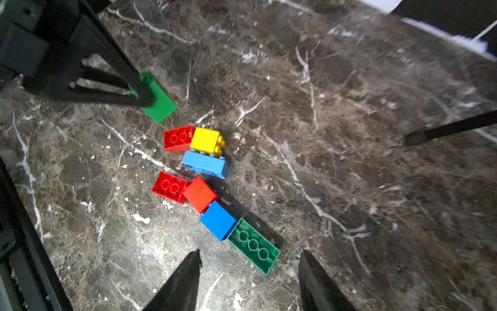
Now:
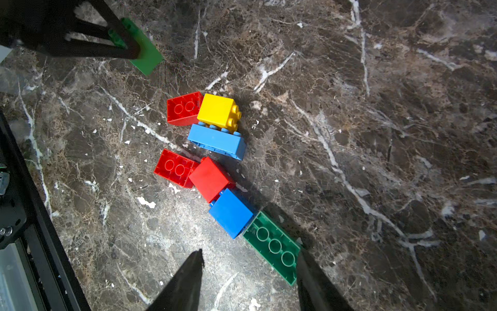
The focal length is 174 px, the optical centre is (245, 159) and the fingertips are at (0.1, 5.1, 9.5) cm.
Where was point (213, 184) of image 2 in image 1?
[203, 198]
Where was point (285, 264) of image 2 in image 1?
[261, 258]
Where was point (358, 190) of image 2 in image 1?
[314, 198]
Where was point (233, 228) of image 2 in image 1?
[219, 233]
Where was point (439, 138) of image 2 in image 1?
[364, 159]
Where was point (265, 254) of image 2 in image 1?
[246, 252]
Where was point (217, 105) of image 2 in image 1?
[206, 136]
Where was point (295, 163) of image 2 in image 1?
[268, 180]
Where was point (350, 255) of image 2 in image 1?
[310, 249]
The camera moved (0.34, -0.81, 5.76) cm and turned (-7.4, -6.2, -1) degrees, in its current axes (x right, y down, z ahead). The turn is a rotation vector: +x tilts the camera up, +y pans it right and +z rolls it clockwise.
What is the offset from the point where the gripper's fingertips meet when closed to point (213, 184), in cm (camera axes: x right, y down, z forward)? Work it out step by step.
Same point in image 1: (203, 198)
Lens distortion: small
Without the rotation = (203, 198) rotated by (7.4, 6.2, 1) degrees = (223, 174)
Shift in x = 223 − 213 = 10 px
Pixels from centre = 223 − 245 = -22 px
Depth = (focal length × move right − pixels from centre × move ahead) / shift = (174 × 0.34 − (-22) × 5.76) / 10 = (59.16 − (-126.72)) / 10 = 185.88 / 10 = 18.6 cm
Right of the camera ≈ -3.5 cm
Down from the camera ≈ 2.5 cm
From the fingertips = (right, down, depth) − fingertips = (-3.5, 2.5, 18.6) − (0.1, 5.1, 9.5) = (-3.6, -2.6, 9.1) cm
Is that point where the fingertips would close? no
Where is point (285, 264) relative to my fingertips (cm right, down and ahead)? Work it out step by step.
Same point in image 1: (261, 258)
Lens distortion: small
Without the rotation = (261, 258) rotated by (7.4, 6.2, 1) degrees = (277, 232)
Shift in y = 232 − 264 = -32 px
Pixels from centre = 232 − 159 = 73 px
Depth = (focal length × move down − pixels from centre × move ahead) / shift = (174 × (-0.81) − 73 × 5.76) / (-32) = (-140.94 − 420.48) / (-32) = -561.42 / (-32) = 17.5 cm
Right of the camera ≈ 4.0 cm
Down from the camera ≈ 9.8 cm
From the fingertips = (right, down, depth) − fingertips = (4.0, 9.8, 17.5) − (0.1, 5.1, 9.5) = (3.9, 4.7, 8.0) cm
Is that point where the fingertips would close? no
